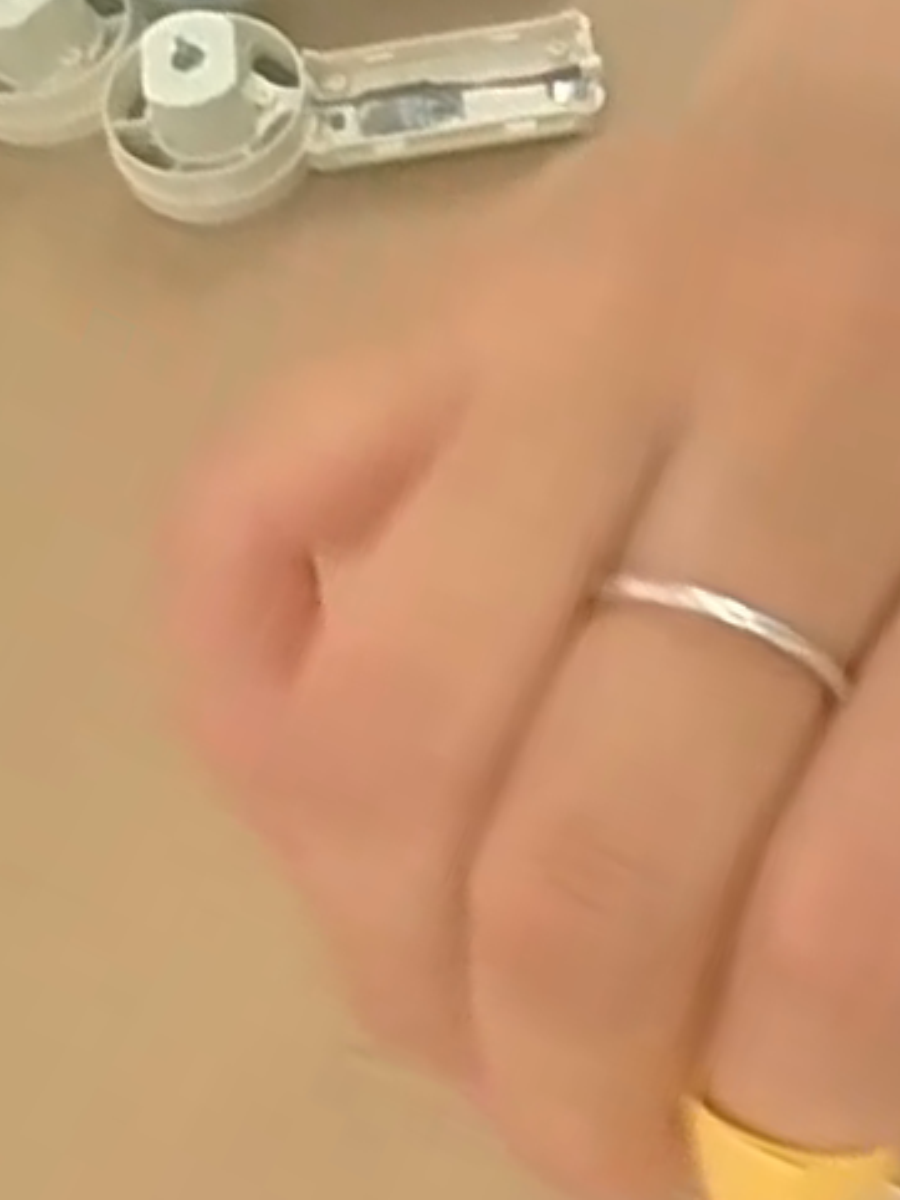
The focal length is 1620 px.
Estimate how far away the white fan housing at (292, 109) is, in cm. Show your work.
Edge pixels: (104, 116), (599, 116)
Physical span ≈ 9.4 cm
Span in pixels = 599 − 104 = 495 px
Depth = focal length × physical span ÷ span in pixels = 1620 × 9.4 ÷ 495 = 30.8 cm
